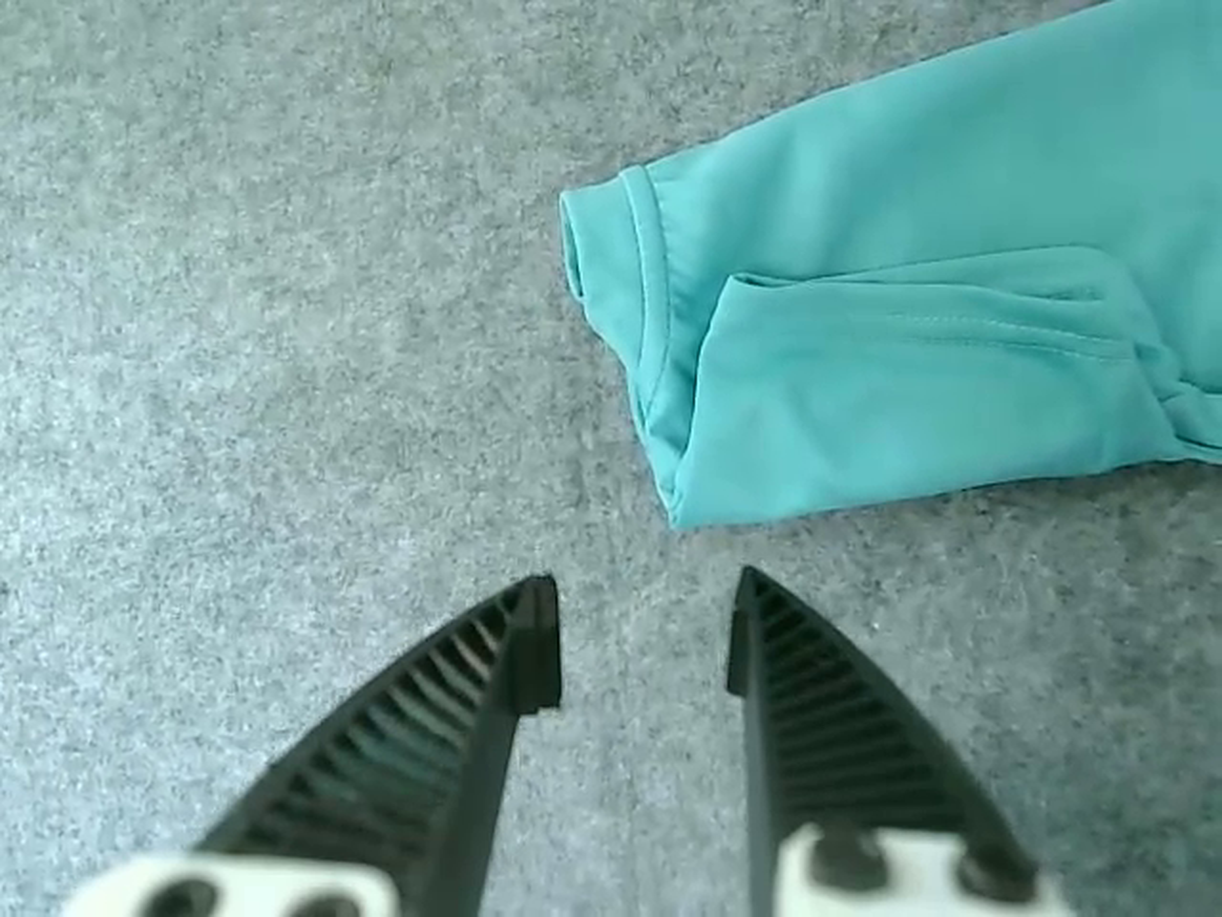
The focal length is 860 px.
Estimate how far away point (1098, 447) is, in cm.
23.5
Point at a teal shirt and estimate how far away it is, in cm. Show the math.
Pixel: (919, 327)
Edge pixels: (885, 75), (938, 491)
Size in the image = √((938 − 885)² + (491 − 75)²) = 419 px
Real size ≈ 12.3 cm
Distance from the camera = focal length × real size ÷ size in the image = 860 × 12.3 ÷ 419 = 25.2 cm
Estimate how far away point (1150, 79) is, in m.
0.247
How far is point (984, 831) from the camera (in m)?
0.082
